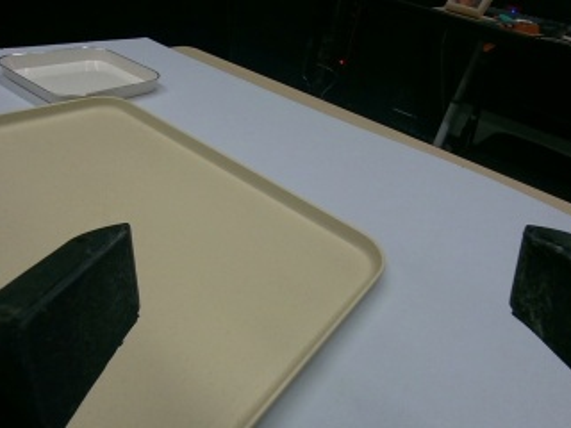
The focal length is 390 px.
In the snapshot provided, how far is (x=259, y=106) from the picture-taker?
1.787 ft

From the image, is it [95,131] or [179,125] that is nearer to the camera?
[95,131]

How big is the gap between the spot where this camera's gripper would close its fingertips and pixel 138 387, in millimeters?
147

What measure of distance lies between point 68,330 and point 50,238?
0.25 meters

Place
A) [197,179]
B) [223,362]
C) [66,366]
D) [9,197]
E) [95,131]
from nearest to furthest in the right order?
[66,366]
[223,362]
[9,197]
[197,179]
[95,131]

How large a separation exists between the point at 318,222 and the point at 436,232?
116 millimetres

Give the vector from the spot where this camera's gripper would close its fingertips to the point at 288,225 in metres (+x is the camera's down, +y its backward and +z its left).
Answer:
(0.003, -0.216, 0.008)

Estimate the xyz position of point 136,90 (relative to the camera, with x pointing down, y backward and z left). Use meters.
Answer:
(-0.158, -0.495, 0.190)

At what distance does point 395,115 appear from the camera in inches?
78.94

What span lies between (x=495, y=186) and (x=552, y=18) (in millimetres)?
1338

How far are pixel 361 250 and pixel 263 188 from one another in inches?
4.27

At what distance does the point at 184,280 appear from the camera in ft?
0.86

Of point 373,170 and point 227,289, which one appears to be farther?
point 373,170

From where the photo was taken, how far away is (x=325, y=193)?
0.39m

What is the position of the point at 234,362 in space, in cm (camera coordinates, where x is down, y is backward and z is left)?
(8.4, -21.9, 2.9)

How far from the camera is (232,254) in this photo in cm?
29.0

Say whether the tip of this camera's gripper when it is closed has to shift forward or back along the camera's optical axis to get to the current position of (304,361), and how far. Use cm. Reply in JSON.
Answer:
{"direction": "forward", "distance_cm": 10.3}

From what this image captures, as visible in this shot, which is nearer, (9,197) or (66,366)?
(66,366)

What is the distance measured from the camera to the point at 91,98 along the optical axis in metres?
0.44

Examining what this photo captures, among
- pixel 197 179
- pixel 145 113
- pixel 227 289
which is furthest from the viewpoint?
pixel 145 113

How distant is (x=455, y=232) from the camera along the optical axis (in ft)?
1.20

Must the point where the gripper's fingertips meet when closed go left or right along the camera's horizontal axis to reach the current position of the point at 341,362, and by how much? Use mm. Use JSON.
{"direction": "right", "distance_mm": 24}

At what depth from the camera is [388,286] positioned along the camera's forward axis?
0.959 feet

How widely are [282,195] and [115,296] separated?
27.7cm

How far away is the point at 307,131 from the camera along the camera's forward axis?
49.9cm

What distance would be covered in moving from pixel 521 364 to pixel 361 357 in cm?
11.1

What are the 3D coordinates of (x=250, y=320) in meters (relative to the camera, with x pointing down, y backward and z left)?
(0.067, -0.245, 0.022)
